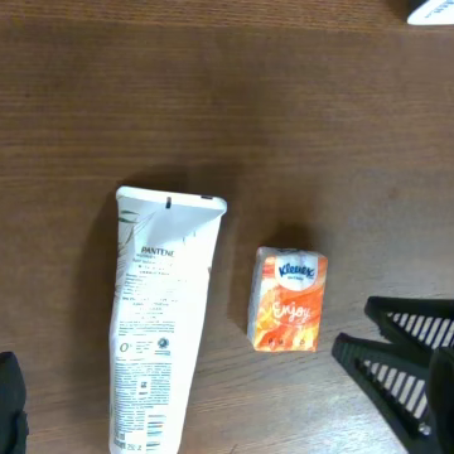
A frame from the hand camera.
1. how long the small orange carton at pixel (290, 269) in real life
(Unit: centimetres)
around 7.6 centimetres
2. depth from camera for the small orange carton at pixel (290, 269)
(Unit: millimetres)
around 299 millimetres
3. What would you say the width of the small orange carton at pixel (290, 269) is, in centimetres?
around 5.3 centimetres
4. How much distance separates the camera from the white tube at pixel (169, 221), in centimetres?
around 26.9 centimetres
